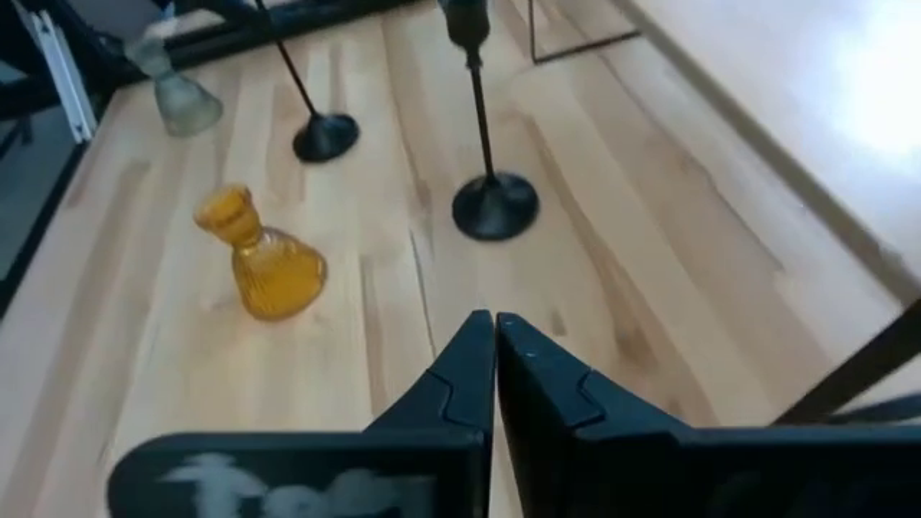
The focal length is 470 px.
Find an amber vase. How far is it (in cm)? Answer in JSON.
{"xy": [279, 266], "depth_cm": 33.3}
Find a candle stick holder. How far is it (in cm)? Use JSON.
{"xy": [497, 202], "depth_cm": 35.4}
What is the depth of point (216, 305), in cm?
36.6
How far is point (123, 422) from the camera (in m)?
0.318
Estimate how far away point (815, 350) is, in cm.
26.4
